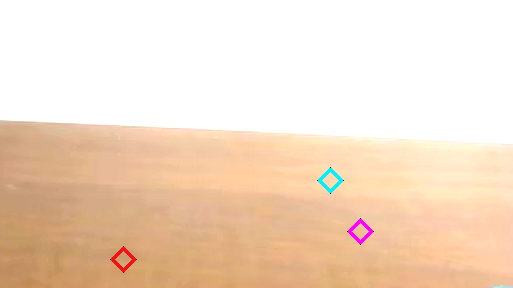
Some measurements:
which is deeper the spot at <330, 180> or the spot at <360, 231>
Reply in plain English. Between the spot at <330, 180> and the spot at <360, 231>, the object deeper in the scene is the spot at <330, 180>.
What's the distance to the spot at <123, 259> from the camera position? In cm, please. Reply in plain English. From the lens, the spot at <123, 259> is about 38.8 cm away.
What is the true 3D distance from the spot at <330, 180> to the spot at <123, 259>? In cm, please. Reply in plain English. The straight-line distance between the spot at <330, 180> and the spot at <123, 259> is 24.0 cm.
